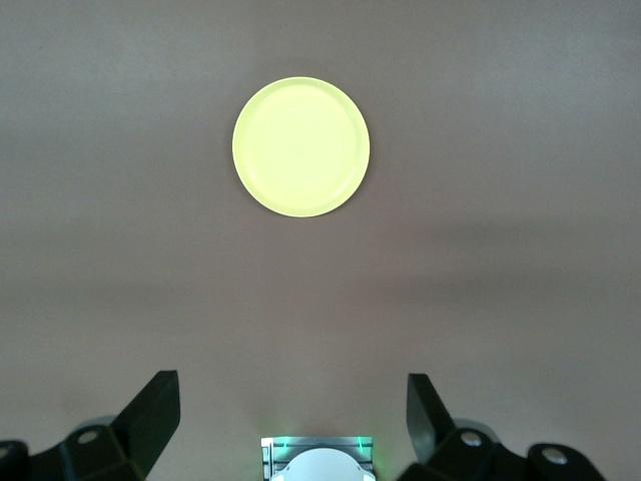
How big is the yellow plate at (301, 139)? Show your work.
True size ≈ 18.5 cm
Opposite edges: (300, 77), (300, 216)
Size in the image = 216 - 77 = 139 px
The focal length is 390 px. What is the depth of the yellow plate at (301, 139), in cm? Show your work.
Distance from the camera = focal length * true size / size in the image = 390 * 18.5 / 139 = 51.9 cm
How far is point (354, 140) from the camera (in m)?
0.528
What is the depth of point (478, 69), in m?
0.509
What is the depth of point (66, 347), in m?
0.616
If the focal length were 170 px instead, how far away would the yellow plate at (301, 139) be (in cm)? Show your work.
Distance from the camera = focal length * true size / size in the image = 170 * 18.5 / 139 = 22.6 cm
